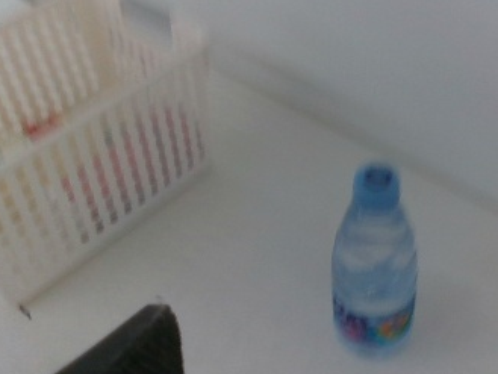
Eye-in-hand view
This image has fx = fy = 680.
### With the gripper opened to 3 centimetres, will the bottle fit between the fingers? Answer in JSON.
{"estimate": false}

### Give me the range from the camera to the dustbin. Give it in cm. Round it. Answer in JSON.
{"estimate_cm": 52}

